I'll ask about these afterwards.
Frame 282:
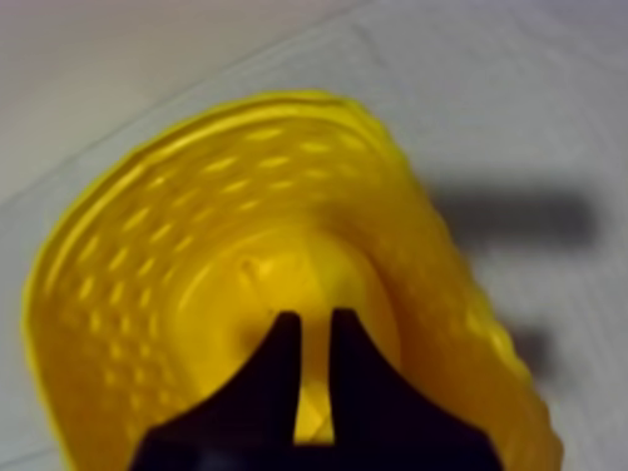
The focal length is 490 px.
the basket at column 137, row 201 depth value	21.8 cm
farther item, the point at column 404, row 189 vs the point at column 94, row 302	The point at column 94, row 302
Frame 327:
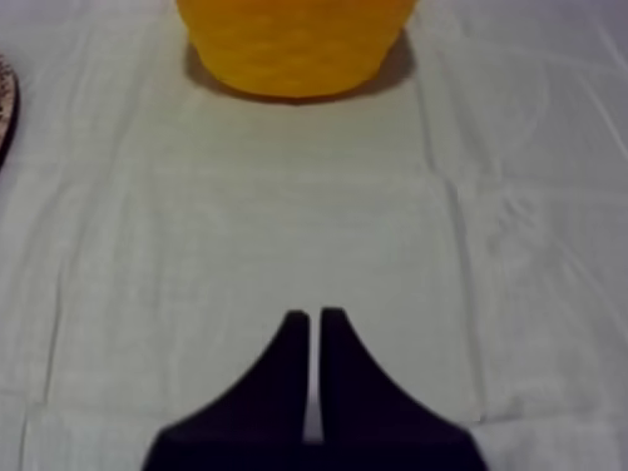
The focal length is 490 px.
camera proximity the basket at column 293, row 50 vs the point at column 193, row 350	The point at column 193, row 350
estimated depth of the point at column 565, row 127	36.2 cm
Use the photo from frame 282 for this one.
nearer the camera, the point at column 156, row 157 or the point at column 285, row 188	The point at column 156, row 157
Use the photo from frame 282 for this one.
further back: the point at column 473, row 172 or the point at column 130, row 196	The point at column 473, row 172
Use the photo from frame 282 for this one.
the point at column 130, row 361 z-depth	23.3 cm
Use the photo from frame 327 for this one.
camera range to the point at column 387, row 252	28.8 cm
